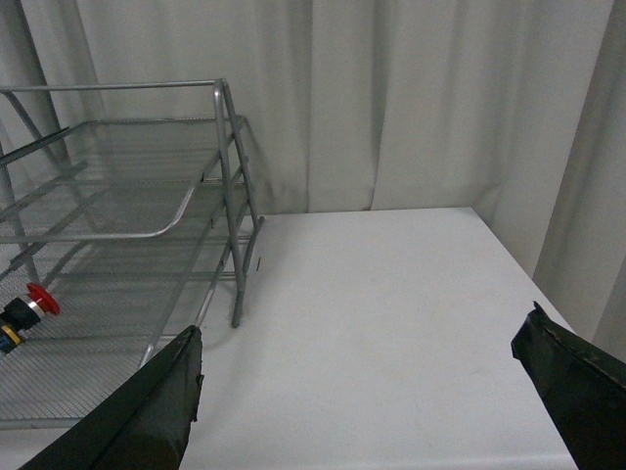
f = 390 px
the rack at [227, 196] distance from lens:
19.1 in.
the button at [28, 308] forward separation from the jaw tips along the tool axis:
7.5 in.
the button at [28, 308] side-to-side offset from the fingertips:
Left 10.4 in.
end effector lateral offset to the rack at [227, 196]:
Left 4.6 in.
